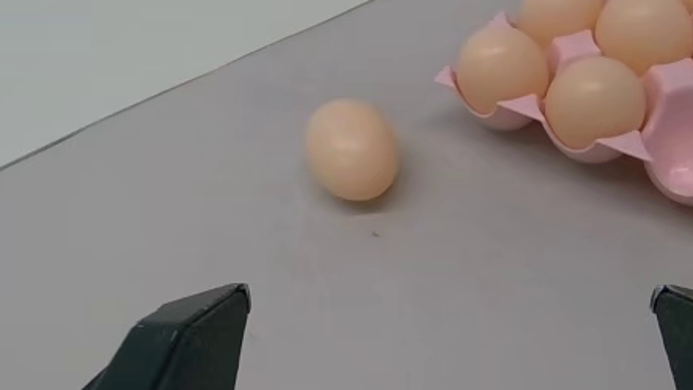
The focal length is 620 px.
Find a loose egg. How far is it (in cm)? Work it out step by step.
Position in the image: (352, 148)
Edges: (352, 99), (352, 202)
Size in the image = 202 - 99 = 103 px
Actual size ≈ 4.2 cm
Depth = focal length × actual size / size in the image = 620 × 4.2 / 103 = 25.3 cm
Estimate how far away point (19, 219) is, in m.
0.289
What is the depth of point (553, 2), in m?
0.268
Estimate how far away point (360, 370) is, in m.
0.215
